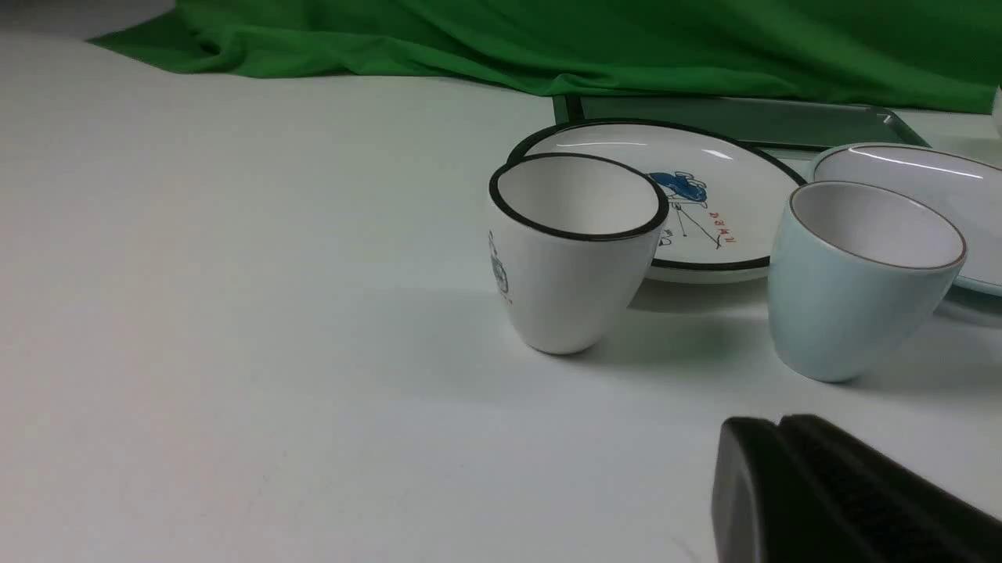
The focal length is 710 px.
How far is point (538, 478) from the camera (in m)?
0.275
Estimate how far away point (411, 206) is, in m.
0.436
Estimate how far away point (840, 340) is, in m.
0.306
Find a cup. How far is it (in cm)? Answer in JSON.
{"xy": [852, 290], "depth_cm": 28.5}
